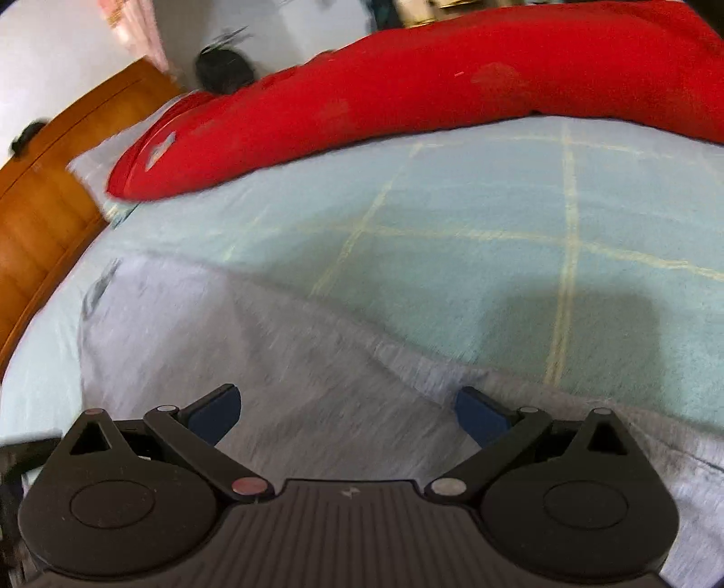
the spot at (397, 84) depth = 0.315 meters.
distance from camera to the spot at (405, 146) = 0.336 meters.
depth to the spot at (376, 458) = 0.139 meters.
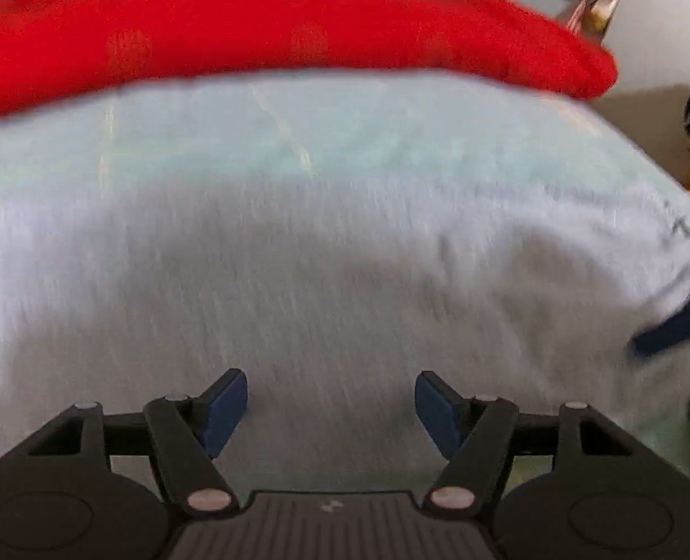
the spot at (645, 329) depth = 0.223 meters.
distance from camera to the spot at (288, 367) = 0.168 meters.
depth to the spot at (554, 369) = 0.191 meters.
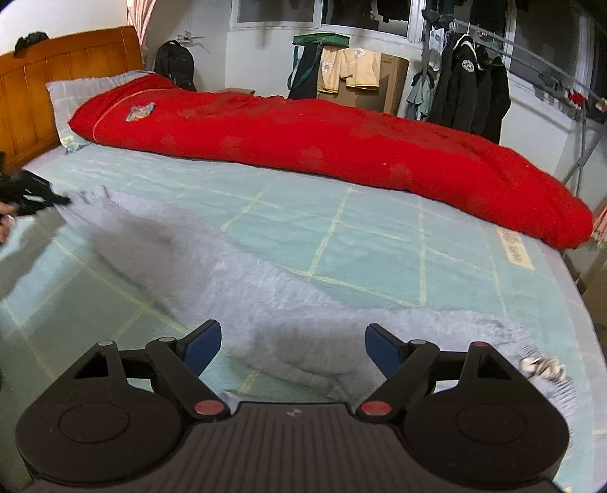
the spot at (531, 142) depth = 1.607 meters.
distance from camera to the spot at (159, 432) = 0.046 meters.
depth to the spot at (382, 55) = 1.306 meters.
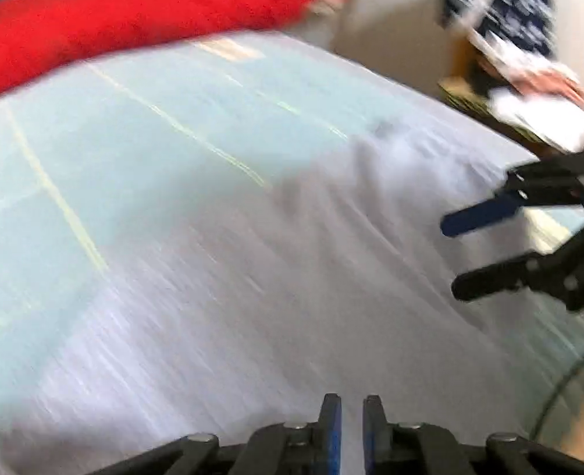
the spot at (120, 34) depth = 0.631 meters.
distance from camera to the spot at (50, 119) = 0.443 meters.
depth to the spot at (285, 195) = 0.341 meters.
